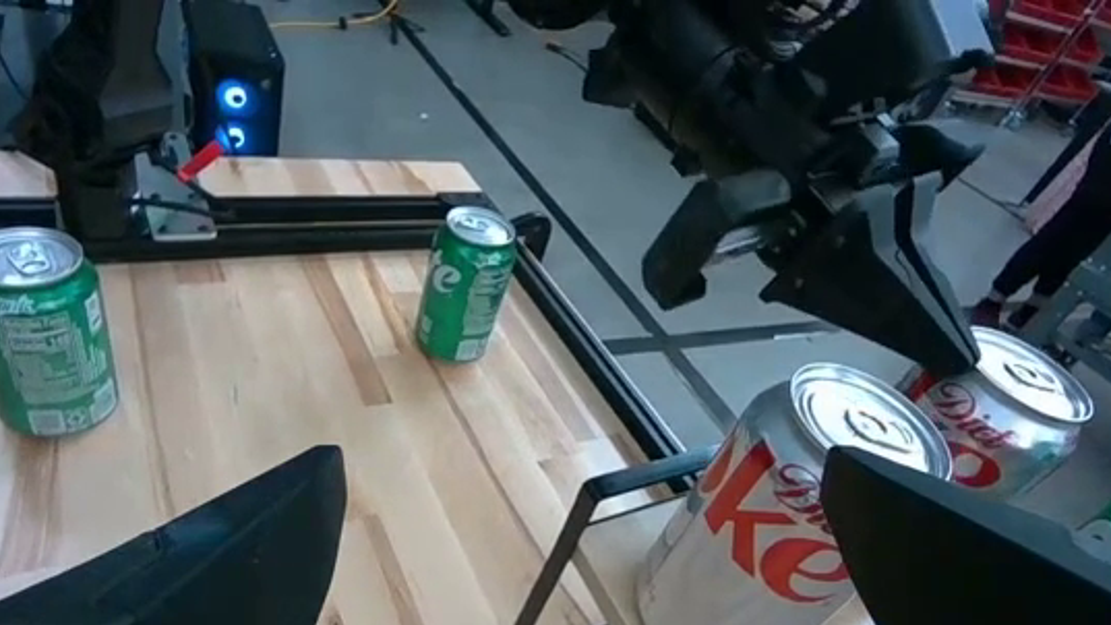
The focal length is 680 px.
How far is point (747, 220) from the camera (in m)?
0.222
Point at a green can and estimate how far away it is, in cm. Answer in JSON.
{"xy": [29, 282], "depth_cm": 34.8}
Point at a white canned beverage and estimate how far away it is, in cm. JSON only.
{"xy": [741, 576], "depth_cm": 22.2}
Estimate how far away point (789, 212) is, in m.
0.253
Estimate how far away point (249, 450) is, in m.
0.455
